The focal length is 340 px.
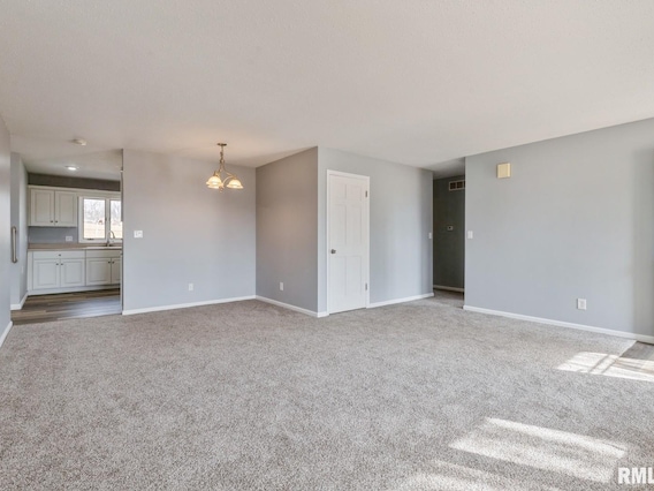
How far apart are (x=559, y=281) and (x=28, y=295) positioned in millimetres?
9025

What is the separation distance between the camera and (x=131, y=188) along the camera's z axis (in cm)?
510

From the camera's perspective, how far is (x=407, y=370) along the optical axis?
297 centimetres

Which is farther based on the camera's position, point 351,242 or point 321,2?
point 351,242

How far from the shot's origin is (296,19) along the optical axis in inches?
84.0

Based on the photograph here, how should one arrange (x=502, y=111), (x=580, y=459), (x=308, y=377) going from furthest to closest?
1. (x=502, y=111)
2. (x=308, y=377)
3. (x=580, y=459)

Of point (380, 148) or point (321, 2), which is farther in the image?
point (380, 148)

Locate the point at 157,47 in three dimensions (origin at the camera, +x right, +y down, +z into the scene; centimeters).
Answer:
(-121, -140, 242)

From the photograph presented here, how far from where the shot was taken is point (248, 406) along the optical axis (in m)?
2.30

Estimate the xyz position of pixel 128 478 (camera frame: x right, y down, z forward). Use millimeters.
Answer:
(-919, 1077, 1568)

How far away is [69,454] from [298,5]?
2757 millimetres

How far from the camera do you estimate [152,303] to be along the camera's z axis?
531 cm

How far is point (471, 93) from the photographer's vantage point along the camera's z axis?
3211 mm

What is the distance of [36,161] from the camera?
19.8ft

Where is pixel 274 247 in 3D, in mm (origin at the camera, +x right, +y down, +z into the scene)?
(-919, 31, 5974)

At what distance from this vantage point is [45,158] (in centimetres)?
579

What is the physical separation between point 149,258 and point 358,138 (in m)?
3.64

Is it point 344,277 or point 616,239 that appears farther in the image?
point 344,277

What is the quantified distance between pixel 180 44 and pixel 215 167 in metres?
3.73

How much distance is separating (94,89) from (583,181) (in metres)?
5.51

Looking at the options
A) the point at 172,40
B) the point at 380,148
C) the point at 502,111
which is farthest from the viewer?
the point at 380,148

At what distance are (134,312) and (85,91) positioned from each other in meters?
3.18

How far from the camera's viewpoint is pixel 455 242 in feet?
25.5
